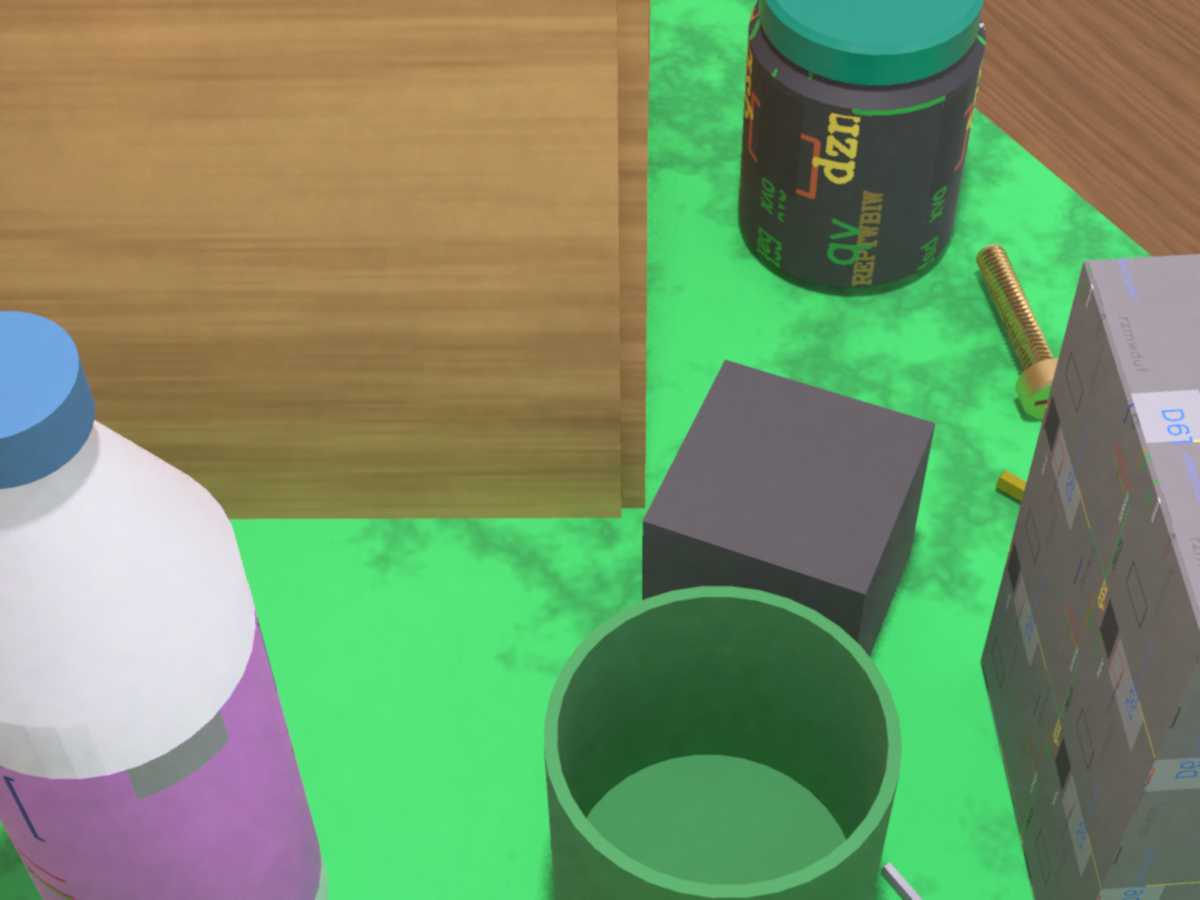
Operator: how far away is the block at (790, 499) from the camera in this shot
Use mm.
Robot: 493 mm
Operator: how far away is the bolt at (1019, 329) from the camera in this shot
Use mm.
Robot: 592 mm
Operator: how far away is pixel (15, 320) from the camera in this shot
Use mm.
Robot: 338 mm
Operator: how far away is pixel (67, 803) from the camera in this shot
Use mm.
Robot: 382 mm
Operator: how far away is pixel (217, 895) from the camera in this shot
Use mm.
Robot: 425 mm
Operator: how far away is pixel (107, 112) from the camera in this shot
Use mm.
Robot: 444 mm
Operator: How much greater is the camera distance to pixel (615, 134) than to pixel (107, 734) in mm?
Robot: 84 mm
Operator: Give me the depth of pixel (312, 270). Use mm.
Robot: 484 mm
